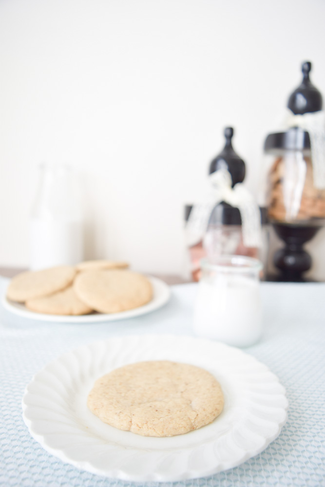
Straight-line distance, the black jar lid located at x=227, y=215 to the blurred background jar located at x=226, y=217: 0.003 metres.
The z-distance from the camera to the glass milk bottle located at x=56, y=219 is 0.670 metres.
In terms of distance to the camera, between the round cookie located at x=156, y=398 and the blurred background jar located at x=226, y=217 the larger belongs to the blurred background jar.
